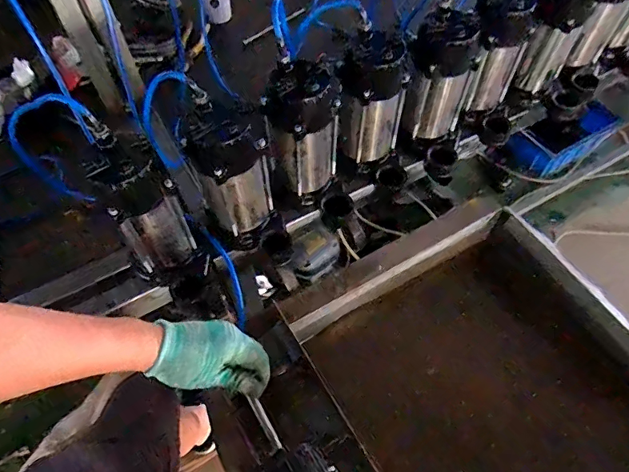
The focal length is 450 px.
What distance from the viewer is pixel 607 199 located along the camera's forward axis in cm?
172.4

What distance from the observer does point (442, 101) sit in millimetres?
749

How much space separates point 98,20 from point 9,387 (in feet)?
2.248

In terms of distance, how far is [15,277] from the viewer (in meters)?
0.790

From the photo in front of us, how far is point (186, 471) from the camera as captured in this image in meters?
1.236

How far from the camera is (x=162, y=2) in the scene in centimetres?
101.6

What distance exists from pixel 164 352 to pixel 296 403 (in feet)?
0.690

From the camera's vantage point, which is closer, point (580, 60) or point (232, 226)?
point (232, 226)

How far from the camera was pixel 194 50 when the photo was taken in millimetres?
1013

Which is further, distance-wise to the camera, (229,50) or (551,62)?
(229,50)

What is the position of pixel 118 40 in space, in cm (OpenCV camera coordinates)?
(-36.8, -36.8, 85.6)

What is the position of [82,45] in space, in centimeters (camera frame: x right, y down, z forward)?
(-44.6, -36.7, 87.5)

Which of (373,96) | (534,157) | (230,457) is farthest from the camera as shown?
(534,157)

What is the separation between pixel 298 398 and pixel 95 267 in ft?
1.236

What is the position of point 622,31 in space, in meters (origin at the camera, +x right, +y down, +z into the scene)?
(0.606, -0.401, 0.892)

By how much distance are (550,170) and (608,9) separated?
3.403ft

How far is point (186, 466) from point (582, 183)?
175.1cm

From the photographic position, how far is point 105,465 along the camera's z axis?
23.84 inches

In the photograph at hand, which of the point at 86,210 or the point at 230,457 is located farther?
the point at 86,210

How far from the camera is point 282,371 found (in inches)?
24.58

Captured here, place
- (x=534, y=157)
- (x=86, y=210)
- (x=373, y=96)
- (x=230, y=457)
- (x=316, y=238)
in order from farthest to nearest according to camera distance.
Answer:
(x=534, y=157) > (x=316, y=238) > (x=86, y=210) > (x=373, y=96) > (x=230, y=457)

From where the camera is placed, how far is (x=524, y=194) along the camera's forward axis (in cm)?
169.7

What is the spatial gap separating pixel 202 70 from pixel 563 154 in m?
1.403
